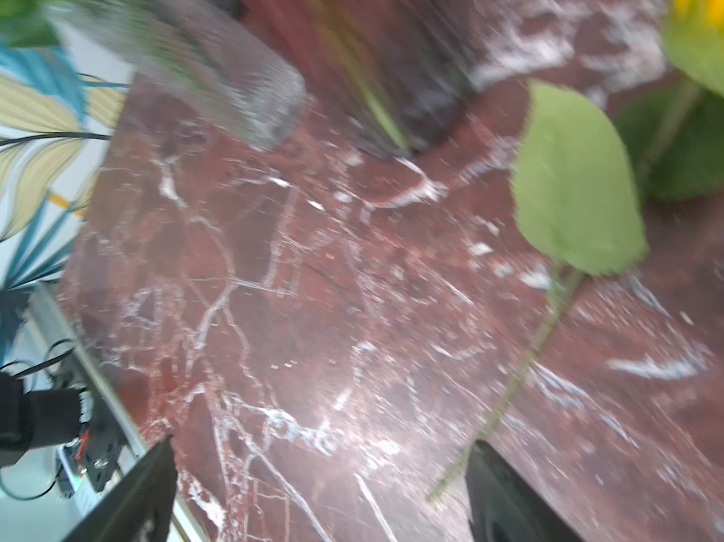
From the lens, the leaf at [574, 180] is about 18 centimetres away.
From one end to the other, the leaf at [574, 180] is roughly 9 centimetres.
